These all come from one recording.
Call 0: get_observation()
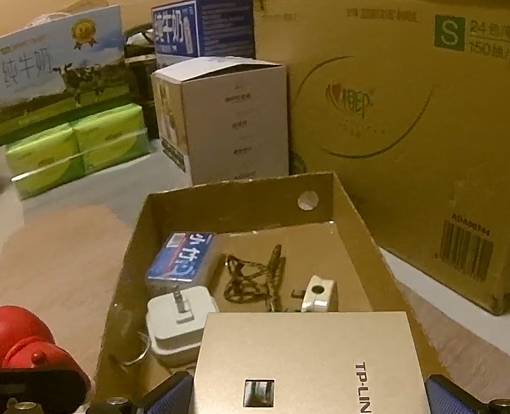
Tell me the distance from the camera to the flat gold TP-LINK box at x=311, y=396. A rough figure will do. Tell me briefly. Somewhere near 120 mm.
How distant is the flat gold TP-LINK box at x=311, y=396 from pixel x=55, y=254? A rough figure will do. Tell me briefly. ~465 mm
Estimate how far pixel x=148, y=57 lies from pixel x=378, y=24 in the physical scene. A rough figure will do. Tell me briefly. 578 mm
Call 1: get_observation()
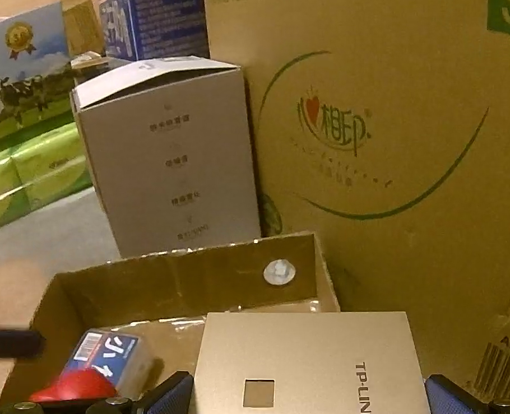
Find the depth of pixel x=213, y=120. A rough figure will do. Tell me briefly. 332 mm, roughly.
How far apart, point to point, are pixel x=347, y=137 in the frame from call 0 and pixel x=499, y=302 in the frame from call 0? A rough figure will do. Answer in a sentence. That's roughly 227 mm.
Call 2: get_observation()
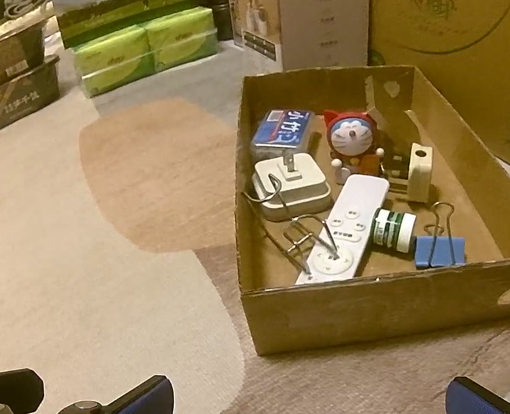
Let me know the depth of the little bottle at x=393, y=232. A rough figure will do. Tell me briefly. Estimated at 308 mm.
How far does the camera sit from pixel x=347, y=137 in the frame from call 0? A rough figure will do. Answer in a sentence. I'd say 436 mm.
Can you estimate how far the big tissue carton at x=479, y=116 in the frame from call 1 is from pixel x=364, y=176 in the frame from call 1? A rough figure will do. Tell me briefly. Straight line: 92 mm.
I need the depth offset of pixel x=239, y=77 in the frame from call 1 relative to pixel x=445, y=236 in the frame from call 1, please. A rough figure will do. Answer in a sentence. I'd say 130 mm.
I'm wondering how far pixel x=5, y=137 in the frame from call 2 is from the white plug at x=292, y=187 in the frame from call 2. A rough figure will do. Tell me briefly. Looks like 593 mm.
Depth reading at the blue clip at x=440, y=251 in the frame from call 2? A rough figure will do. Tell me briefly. Close to 302 mm.
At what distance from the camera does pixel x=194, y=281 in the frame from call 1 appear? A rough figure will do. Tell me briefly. 318 mm or so.
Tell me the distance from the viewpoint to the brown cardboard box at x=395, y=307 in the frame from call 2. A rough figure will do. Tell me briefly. 240 mm, roughly.
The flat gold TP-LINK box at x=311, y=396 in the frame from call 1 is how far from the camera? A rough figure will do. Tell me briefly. Around 120 mm.
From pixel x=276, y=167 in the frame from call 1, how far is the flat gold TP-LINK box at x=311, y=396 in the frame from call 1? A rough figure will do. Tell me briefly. About 235 mm, straight-line.
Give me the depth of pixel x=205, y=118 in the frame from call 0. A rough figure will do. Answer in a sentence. I'd estimate 468 mm.
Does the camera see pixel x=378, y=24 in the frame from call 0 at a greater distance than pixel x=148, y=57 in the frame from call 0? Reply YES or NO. NO
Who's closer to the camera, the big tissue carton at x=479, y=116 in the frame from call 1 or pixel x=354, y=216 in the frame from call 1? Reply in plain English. The big tissue carton at x=479, y=116 in the frame from call 1, by the look of it.
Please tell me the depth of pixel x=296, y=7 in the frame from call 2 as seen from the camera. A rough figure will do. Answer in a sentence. It's about 470 mm away.
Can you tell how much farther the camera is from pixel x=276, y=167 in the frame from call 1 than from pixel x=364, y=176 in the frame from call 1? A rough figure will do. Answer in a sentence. It's 96 mm deeper.
